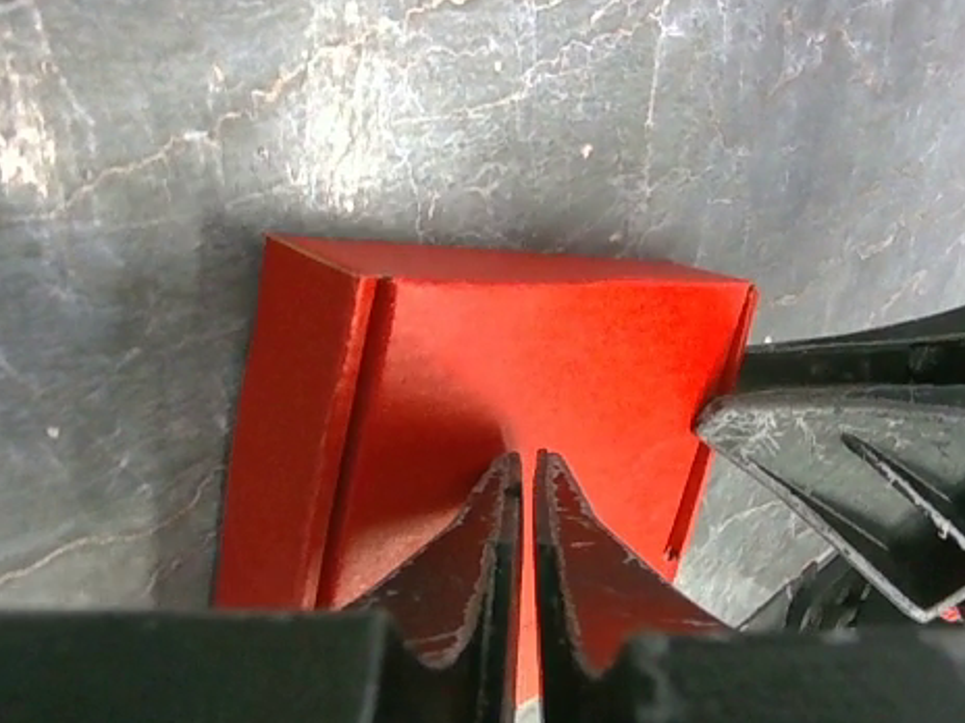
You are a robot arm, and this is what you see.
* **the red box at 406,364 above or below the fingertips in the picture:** above
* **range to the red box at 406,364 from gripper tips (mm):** 38
